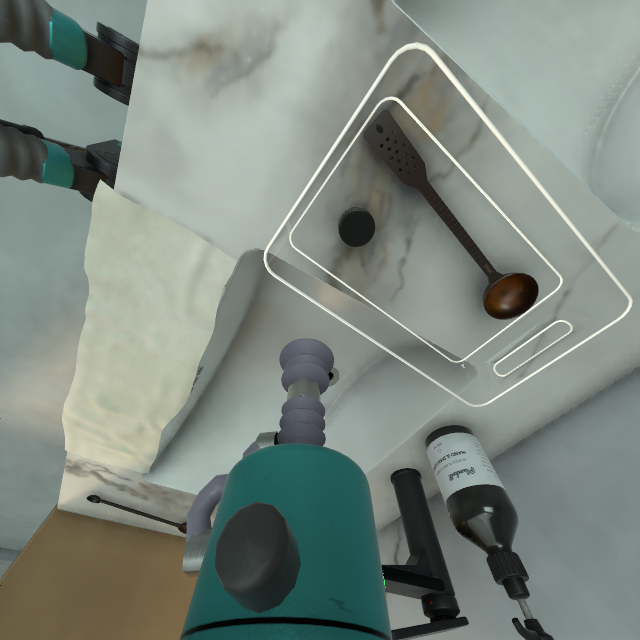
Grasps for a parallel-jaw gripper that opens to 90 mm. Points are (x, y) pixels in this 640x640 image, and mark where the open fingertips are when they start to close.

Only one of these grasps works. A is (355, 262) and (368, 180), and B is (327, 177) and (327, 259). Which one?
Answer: A

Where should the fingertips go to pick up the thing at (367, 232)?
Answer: [[328, 239], [382, 207]]

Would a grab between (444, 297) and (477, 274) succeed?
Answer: No

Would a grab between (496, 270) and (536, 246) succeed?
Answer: No

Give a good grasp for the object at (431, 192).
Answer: [[435, 239], [466, 210]]

